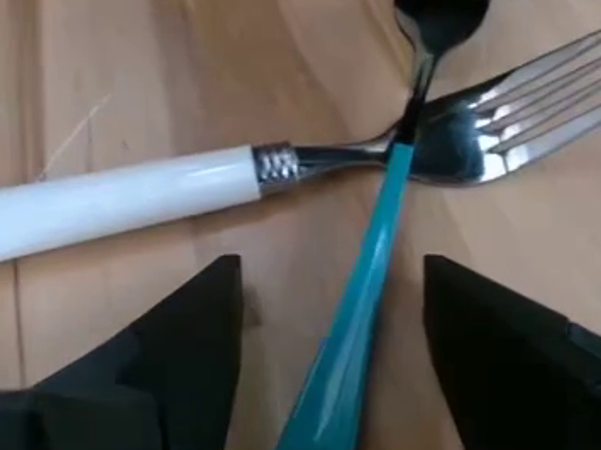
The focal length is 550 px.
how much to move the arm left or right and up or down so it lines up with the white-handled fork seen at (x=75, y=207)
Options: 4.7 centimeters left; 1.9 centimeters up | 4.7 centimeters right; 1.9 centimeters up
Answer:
4.7 centimeters left; 1.9 centimeters up
